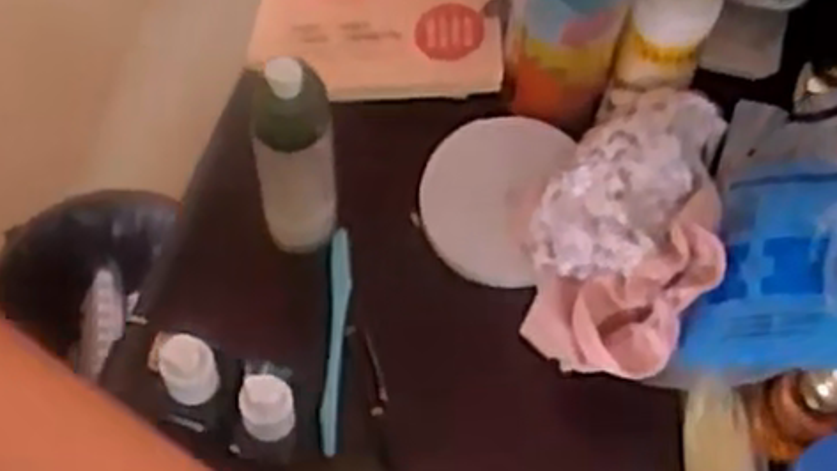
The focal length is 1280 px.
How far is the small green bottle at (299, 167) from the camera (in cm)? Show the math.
Endpoints: (285, 56), (302, 254)
Real span: about 10.8 cm
Span in pixels = sqrt((302 - 285)^2 + (254 - 56)^2) = 199 px
Depth = focal length * real span / span in pixels = 1280 * 10.8 / 199 = 69.5 cm
